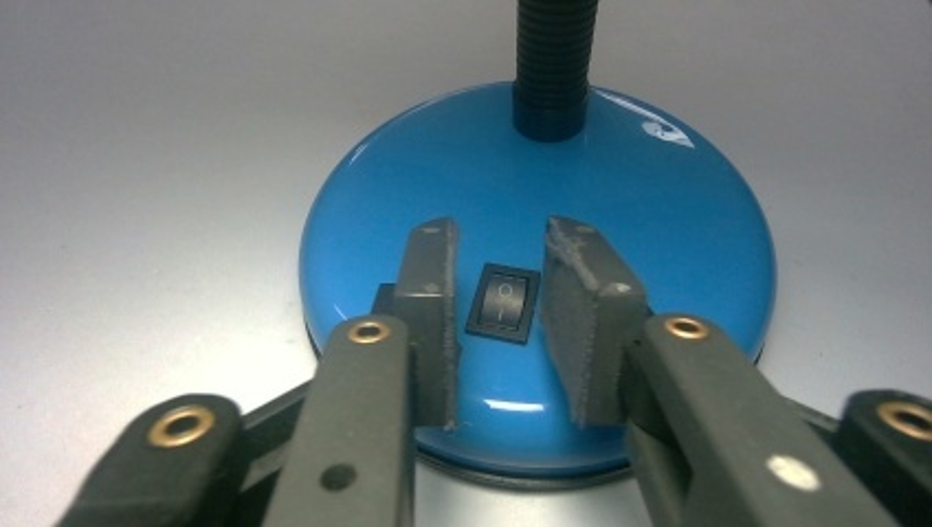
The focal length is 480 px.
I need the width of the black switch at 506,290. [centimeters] Roughly 1.4 centimeters.
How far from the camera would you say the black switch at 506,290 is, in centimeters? Roughly 11.7 centimeters.
